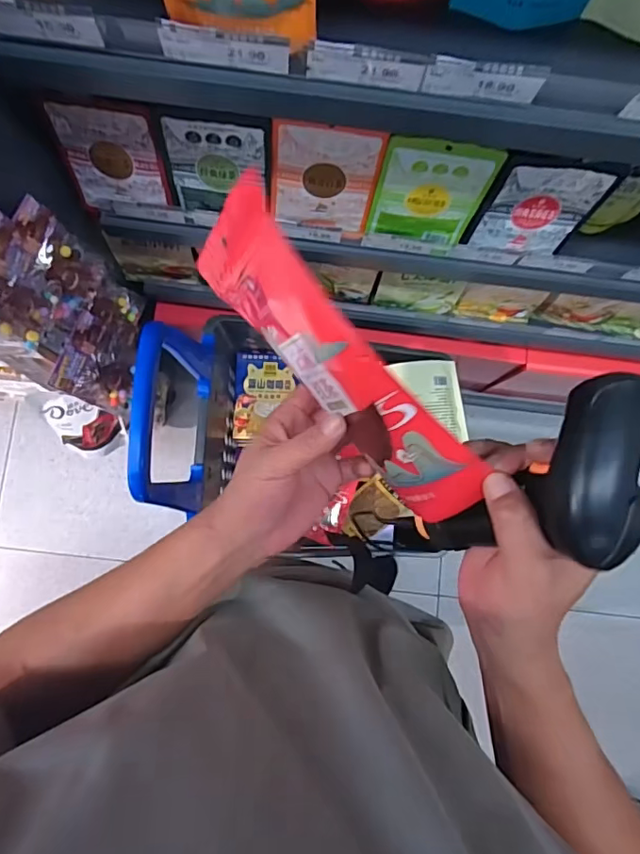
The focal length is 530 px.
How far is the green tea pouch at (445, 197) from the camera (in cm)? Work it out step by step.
Edge pixels: (379, 176), (486, 195)
True size ≈ 13.7 cm
Size in the image = sqrt((486 - 379)^2 + (195 - 176)^2) = 109 px
Depth = focal length * true size / size in the image = 530 * 13.7 / 109 = 66.6 cm
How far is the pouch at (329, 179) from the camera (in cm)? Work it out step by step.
Edge pixels: (345, 128), (345, 238)
True size ≈ 14.0 cm
Size in the image = 238 - 128 = 110 px
Depth = focal length * true size / size in the image = 530 * 14.0 / 110 = 67.5 cm
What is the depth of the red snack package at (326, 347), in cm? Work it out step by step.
Edge pixels: (222, 207), (459, 513)
True size ≈ 23.7 cm
Size in the image = sqrt((459 - 222)^2 + (513 - 207)^2) = 387 px
Depth = focal length * true size / size in the image = 530 * 23.7 / 387 = 32.5 cm
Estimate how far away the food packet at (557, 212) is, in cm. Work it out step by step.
Edge pixels: (467, 244), (627, 167)
True size ≈ 22.3 cm
Size in the image = sqrt((627 - 467)^2 + (244 - 167)^2) = 178 px
Depth = focal length * true size / size in the image = 530 * 22.3 / 178 = 66.4 cm
